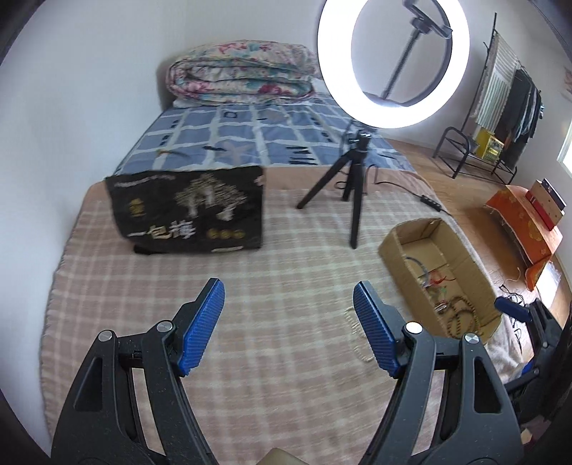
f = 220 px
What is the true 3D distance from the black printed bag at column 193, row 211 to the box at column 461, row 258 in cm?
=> 49.5
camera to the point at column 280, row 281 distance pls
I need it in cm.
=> 32.4
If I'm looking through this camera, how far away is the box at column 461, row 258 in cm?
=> 33.9
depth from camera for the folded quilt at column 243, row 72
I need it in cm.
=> 80.7
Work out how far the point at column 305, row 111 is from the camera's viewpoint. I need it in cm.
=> 93.8
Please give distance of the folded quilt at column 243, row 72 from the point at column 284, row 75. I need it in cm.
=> 18.8
